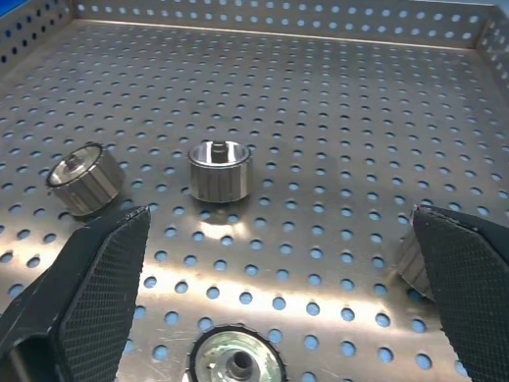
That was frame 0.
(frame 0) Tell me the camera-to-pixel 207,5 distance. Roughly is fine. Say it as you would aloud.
thirty-eight centimetres

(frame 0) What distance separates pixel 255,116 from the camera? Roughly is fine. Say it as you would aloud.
twenty-nine centimetres

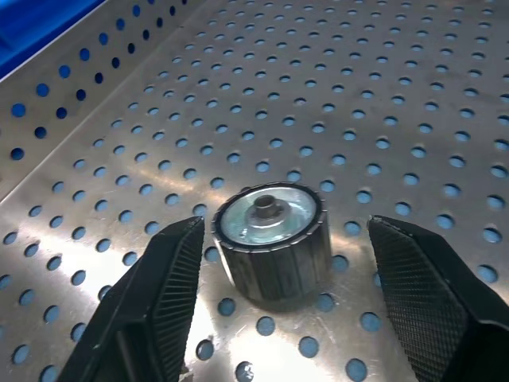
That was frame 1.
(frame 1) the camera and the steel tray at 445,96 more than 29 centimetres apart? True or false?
false

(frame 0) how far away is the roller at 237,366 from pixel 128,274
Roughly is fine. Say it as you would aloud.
seven centimetres

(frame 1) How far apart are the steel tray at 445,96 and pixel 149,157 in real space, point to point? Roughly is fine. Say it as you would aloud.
sixteen centimetres

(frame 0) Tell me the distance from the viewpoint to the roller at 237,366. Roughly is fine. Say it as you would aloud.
fourteen centimetres

